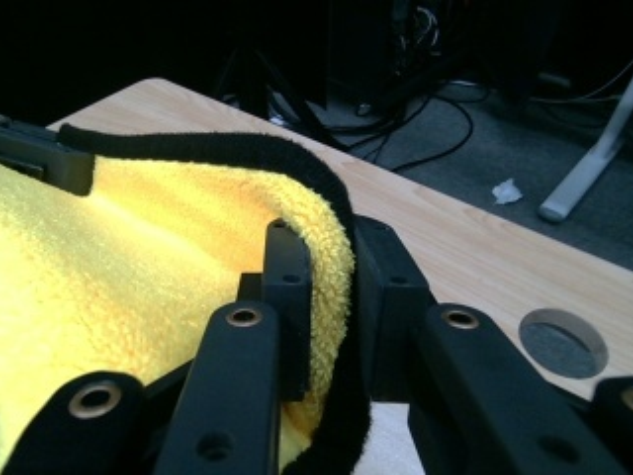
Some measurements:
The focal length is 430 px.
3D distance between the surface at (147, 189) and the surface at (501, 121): 5 ft
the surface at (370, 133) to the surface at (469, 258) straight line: 4 ft
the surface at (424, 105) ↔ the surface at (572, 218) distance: 2 ft
